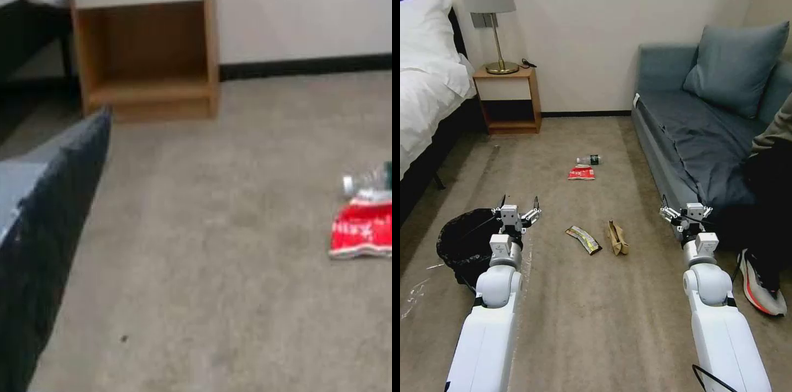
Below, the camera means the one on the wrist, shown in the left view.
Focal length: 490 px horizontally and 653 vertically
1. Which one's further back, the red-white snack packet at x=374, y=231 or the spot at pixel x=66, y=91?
the spot at pixel x=66, y=91
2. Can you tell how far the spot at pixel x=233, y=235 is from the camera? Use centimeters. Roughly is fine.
99 centimeters
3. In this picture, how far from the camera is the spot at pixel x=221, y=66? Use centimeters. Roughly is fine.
177 centimeters
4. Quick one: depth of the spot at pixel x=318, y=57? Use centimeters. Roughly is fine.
172 centimeters
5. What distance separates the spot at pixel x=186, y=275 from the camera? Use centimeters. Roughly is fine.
91 centimeters
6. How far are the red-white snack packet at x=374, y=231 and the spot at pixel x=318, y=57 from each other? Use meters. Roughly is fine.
0.94 meters
